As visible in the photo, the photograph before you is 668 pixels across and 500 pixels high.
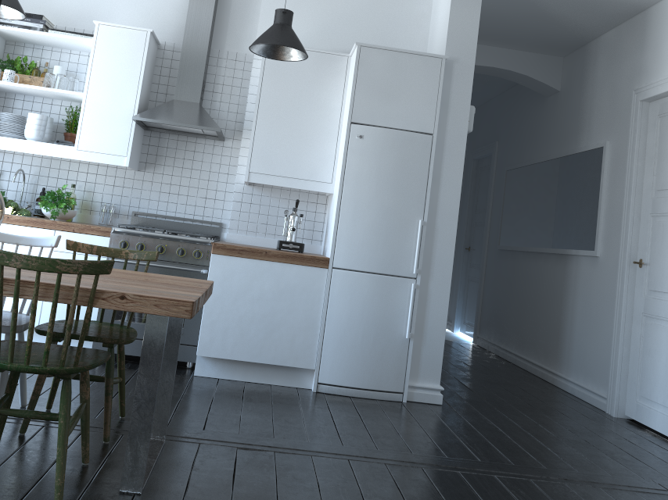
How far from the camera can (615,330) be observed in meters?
5.29

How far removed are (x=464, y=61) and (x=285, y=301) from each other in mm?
2099

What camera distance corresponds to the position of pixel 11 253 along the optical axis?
2.31 meters

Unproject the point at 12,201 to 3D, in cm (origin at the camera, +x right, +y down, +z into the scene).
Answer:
(-232, -35, 491)

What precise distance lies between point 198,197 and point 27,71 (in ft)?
5.25

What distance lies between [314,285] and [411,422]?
1055 mm

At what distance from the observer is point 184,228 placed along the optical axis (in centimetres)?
536

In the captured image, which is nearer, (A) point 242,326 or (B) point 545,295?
(A) point 242,326

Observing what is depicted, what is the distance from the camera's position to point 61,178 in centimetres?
527

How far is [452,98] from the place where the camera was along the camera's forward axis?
479 cm

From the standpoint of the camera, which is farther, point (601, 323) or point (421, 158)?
point (601, 323)

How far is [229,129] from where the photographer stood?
17.7ft

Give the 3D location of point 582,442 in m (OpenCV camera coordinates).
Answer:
(1.48, 1.13, 4.31)

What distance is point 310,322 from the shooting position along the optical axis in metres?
4.66

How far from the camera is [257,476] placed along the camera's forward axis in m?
2.96

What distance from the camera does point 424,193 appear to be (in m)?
4.71

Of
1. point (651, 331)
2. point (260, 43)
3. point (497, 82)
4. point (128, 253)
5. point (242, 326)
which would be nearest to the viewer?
point (128, 253)

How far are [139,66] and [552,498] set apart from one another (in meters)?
3.82

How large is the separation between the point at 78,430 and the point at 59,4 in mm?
3553

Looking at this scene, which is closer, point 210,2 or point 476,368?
point 210,2

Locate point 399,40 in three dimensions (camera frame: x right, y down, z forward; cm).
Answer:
(53, -168, 537)

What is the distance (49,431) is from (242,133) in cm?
289

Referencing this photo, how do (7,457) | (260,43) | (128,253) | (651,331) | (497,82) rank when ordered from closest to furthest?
(7,457) → (128,253) → (260,43) → (651,331) → (497,82)
